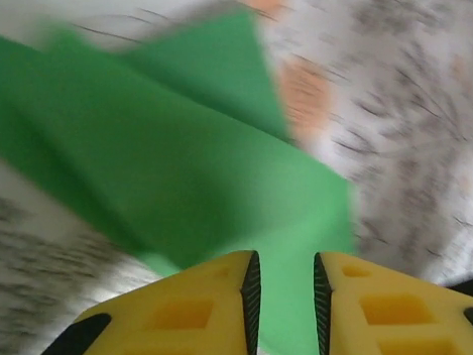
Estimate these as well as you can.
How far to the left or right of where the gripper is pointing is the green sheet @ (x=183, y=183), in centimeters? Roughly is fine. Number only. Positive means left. +3
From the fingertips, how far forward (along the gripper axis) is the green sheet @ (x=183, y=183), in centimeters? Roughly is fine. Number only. 2
